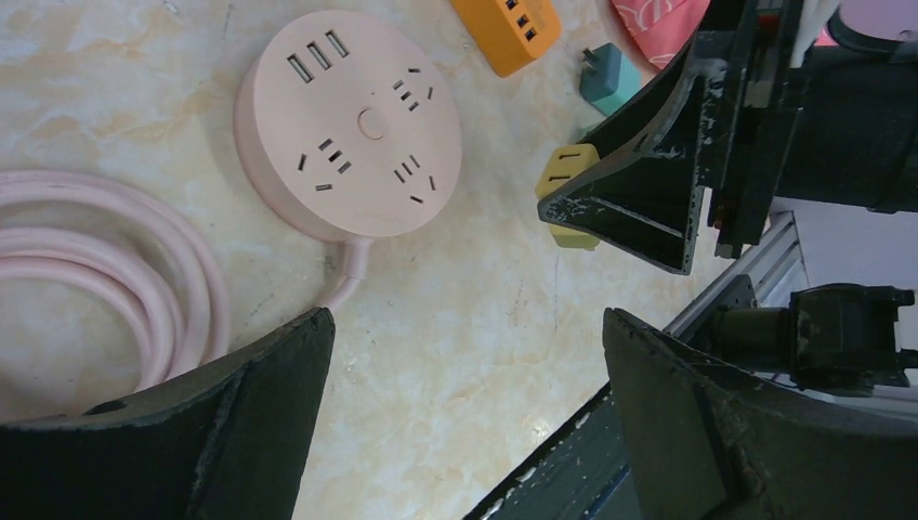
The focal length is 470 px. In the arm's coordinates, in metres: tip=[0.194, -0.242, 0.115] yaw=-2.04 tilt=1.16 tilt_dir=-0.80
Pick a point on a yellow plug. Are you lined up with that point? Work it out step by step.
Yellow plug: pixel (575, 157)
Where the gripper would land if lowered vertically: (338, 328)
Gap right in the picture ≈ 0.099 m
Gap up in the picture ≈ 0.092 m
Picture right, in the arm's axes = (cos(yaw), sin(yaw)) = (cos(-2.04), sin(-2.04)) = (-0.452, -0.892)
Picture up, in the arm's axes = (-sin(yaw), cos(yaw)) = (0.892, -0.452)
Move = gap right × picture right + gap up × picture up = 0.099 × (-0.452, -0.892) + 0.092 × (0.892, -0.452) = (0.037, -0.130) m
Target = tip + move = (0.194, -0.242) + (0.037, -0.130) = (0.231, -0.372) m
Distance to move = √(0.037² + (-0.130)²) = 0.135 m
Lined up (within 0.02 m)? 0.135 ≥ 0.02, so no
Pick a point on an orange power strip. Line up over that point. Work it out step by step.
Orange power strip: pixel (514, 26)
Where the gripper would land if lowered vertically: (338, 328)
Gap right in the picture ≈ 0.087 m
Gap up in the picture ≈ 0.185 m
Picture right, in the arm's axes = (cos(yaw), sin(yaw)) = (cos(-2.04), sin(-2.04)) = (-0.452, -0.892)
Picture up, in the arm's axes = (-sin(yaw), cos(yaw)) = (0.892, -0.452)
Move = gap right × picture right + gap up × picture up = 0.087 × (-0.452, -0.892) + 0.185 × (0.892, -0.452) = (0.126, -0.161) m
Target = tip + move = (0.194, -0.242) + (0.126, -0.161) = (0.320, -0.403) m
Distance to move = √(0.126² + (-0.161)²) = 0.204 m
Lined up already (within 0.02 m)? 0.204 ≥ 0.02, so no
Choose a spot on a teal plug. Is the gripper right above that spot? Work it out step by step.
Teal plug: pixel (610, 76)
Where the gripper would land if lowered vertically: (338, 328)
Gap right in the picture ≈ 0.193 m
Gap up in the picture ≈ 0.196 m
Picture right, in the arm's axes = (cos(yaw), sin(yaw)) = (cos(-2.04), sin(-2.04)) = (-0.452, -0.892)
Picture up, in the arm's axes = (-sin(yaw), cos(yaw)) = (0.892, -0.452)
Move = gap right × picture right + gap up × picture up = 0.193 × (-0.452, -0.892) + 0.196 × (0.892, -0.452) = (0.088, -0.261) m
Target = tip + move = (0.194, -0.242) + (0.088, -0.261) = (0.282, -0.503) m
Distance to move = √(0.088² + (-0.261)²) = 0.275 m
Lined up (within 0.02 m)? 0.275 ≥ 0.02, so no
